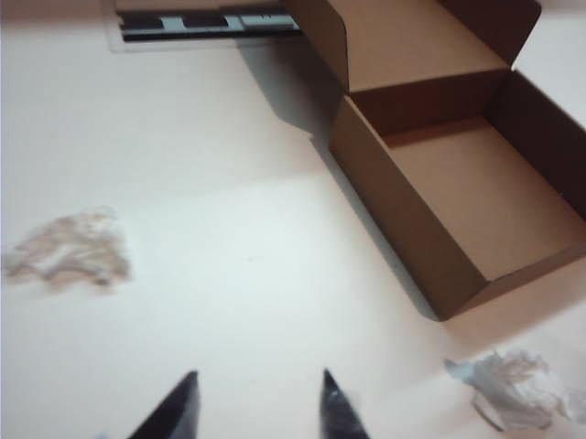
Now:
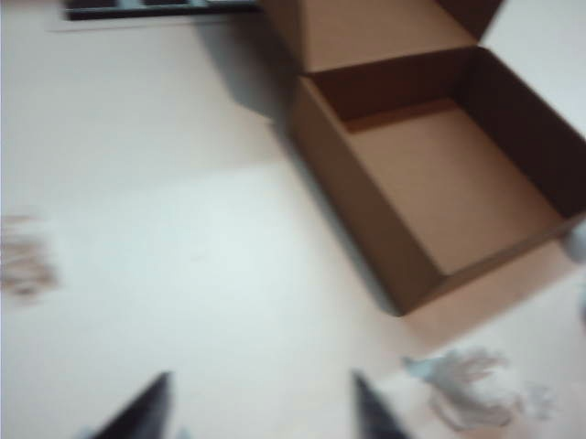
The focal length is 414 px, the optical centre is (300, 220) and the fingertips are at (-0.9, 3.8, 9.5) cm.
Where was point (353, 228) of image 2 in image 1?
[393, 237]
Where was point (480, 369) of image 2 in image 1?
[521, 371]
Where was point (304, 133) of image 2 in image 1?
[345, 147]
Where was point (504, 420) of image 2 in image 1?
[544, 422]
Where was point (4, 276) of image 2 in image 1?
[82, 267]
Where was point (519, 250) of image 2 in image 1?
[557, 263]
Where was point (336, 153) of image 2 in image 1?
[376, 166]
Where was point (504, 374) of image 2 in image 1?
[544, 378]
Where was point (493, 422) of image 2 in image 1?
[534, 423]
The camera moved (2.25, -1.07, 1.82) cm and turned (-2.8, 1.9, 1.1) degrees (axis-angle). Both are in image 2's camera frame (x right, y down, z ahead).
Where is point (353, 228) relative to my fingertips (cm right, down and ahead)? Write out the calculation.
Match in image 1: (393, 237)
Lens distortion: small
Corrected for the turn = (393, 237) rotated by (2.8, -1.9, -1.1) degrees = (379, 215)
Shift in x = 379 - 353 = 26 px
Pixels from centre = 379 - 300 = 79 px
Depth = (focal length * move right - pixels from centre * move ahead) / shift = (414 * 2.25 - 79 * 1.82) / 26 = (931.5 - 143.78) / 26 = 787.72 / 26 = 30.3 cm
Right of the camera = (x - centre x) * depth / focal length = (353 - 300) * 30.3 / 414 = 3.9 cm
Down from the camera = (y - centre y) * depth / focal length = (228 - 220) * 30.3 / 414 = 0.6 cm
Offset = (right, down, depth) - fingertips = (3.9, 0.6, 30.3) - (-0.9, 3.8, 9.5) = (4.8, -3.2, 20.8) cm
Between the fingers? no
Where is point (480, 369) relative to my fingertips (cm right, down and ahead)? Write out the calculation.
Match in image 1: (521, 371)
Lens distortion: small
Corrected for the turn = (521, 371) rotated by (2.8, -1.9, -1.1) degrees = (503, 342)
Shift in y = 342 - 369 = -27 px
Pixels from centre = 342 - 220 = 122 px
Depth = (focal length * move down - pixels from centre * move ahead) / shift = (414 * (-1.07) - 122 * 1.82) / (-27) = (-442.98 - 222.04) / (-27) = -665.02 / (-27) = 24.6 cm
Right of the camera = (x - centre x) * depth / focal length = (480 - 300) * 24.6 / 414 = 10.7 cm
Down from the camera = (y - centre y) * depth / focal length = (369 - 220) * 24.6 / 414 = 8.9 cm
Offset = (right, down, depth) - fingertips = (10.7, 8.9, 24.6) - (-0.9, 3.8, 9.5) = (11.6, 5.1, 15.1) cm
Between the fingers? no
